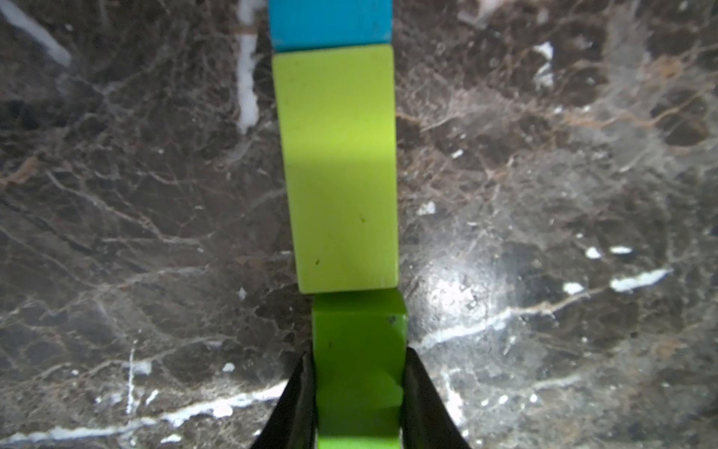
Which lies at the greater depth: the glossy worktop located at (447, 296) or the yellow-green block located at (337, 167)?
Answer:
glossy worktop
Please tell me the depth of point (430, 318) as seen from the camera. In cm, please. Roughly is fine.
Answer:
9
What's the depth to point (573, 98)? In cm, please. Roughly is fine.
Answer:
8
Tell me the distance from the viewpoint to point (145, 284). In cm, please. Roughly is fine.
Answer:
9
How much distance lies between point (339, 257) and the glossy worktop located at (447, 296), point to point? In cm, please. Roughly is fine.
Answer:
5
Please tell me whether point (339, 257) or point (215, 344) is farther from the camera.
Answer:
point (215, 344)
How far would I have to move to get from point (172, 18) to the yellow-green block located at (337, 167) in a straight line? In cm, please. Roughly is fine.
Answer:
6
